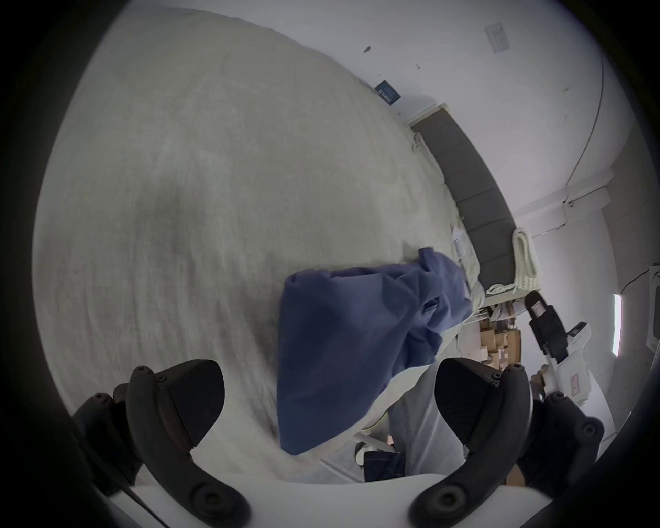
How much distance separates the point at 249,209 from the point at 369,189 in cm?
20.8

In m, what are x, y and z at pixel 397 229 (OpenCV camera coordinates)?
(0.117, -0.062, 0.322)

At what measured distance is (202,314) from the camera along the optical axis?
0.326 feet

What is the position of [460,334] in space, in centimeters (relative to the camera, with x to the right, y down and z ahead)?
(185.9, 100.5, 226.8)

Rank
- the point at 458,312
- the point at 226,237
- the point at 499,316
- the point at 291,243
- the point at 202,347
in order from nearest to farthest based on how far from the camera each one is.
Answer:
the point at 202,347
the point at 226,237
the point at 291,243
the point at 458,312
the point at 499,316

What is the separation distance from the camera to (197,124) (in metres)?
0.117

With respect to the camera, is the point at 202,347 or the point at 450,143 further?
the point at 450,143

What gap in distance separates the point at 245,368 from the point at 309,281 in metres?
0.077

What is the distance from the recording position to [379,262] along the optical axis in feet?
0.818

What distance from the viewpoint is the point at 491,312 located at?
195.9 centimetres

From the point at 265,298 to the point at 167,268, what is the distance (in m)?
0.070

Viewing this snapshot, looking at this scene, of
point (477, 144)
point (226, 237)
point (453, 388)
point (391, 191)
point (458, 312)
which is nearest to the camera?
point (453, 388)

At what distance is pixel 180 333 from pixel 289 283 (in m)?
0.085

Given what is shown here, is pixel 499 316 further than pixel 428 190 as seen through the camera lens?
Yes

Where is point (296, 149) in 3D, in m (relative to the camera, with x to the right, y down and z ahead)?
(-0.039, -0.133, 0.198)

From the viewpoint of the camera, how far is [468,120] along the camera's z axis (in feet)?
3.191

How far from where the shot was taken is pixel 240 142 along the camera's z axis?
0.481 ft

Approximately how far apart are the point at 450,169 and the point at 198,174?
1.113m

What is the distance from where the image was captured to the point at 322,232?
191 millimetres

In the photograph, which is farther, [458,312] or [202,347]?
[458,312]

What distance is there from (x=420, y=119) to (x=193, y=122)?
135.8cm

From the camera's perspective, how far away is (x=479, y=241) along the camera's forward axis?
0.731 metres

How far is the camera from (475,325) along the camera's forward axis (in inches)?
122.49
